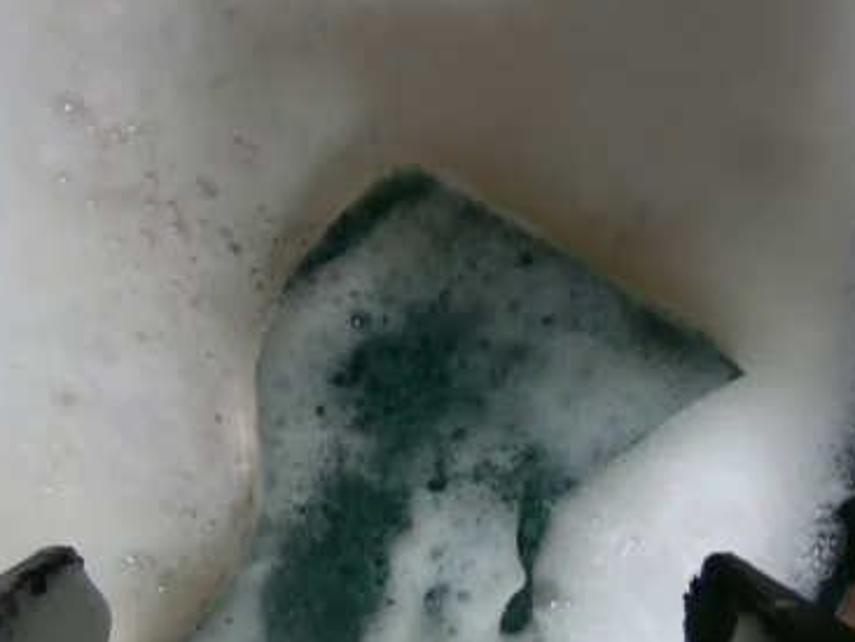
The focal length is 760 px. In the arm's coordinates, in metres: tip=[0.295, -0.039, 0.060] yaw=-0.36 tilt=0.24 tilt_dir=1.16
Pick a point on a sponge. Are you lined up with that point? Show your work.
Sponge: pixel (431, 463)
Spot straight below the gripper: (380, 451)
Error right in the picture ≈ 0.009 m
Error up in the picture ≈ -0.002 m
Picture right, in the arm's axes = (cos(yaw), sin(yaw)) = (cos(-0.36), sin(-0.36)) = (0.936, -0.352)
Picture up, in the arm's axes = (-sin(yaw), cos(yaw)) = (0.352, 0.936)
Move = error right · picture right + error up · picture up = 0.009 · (0.936, -0.352) + (-0.002) · (0.352, 0.936) = (0.008, -0.005) m
Goal = tip + move = (0.295, -0.039) + (0.008, -0.005) = (0.303, -0.044) m
Distance to move = √(0.008² + (-0.005)²) = 0.009 m
Lined up (within 0.02 m)? 0.009 < 0.02, so yes
